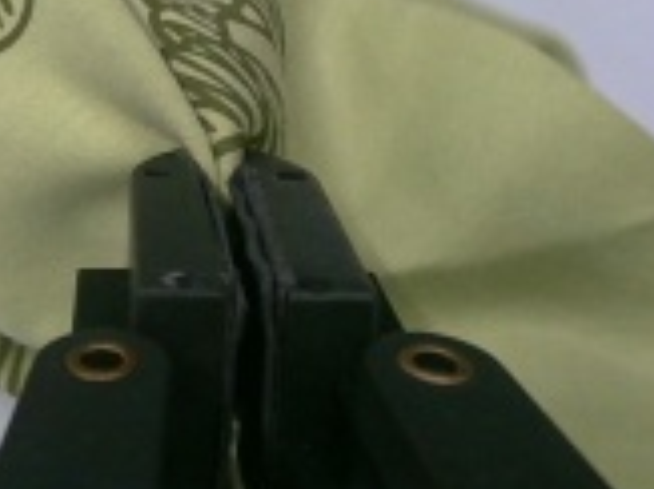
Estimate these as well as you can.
camera-to-spot at (14, 238) distance ... 0.121 m
the spot at (627, 2) distance to camera ... 0.254 m
closer: the spot at (138, 426) or the spot at (94, 194) ... The spot at (138, 426)
